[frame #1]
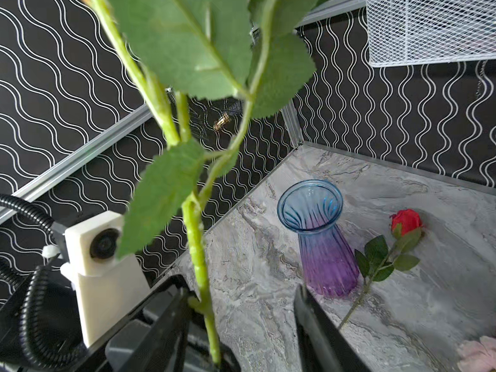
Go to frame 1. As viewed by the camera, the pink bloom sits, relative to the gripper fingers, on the right.
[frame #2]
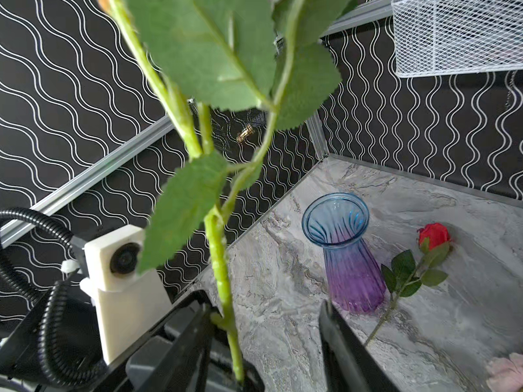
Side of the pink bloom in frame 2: right.
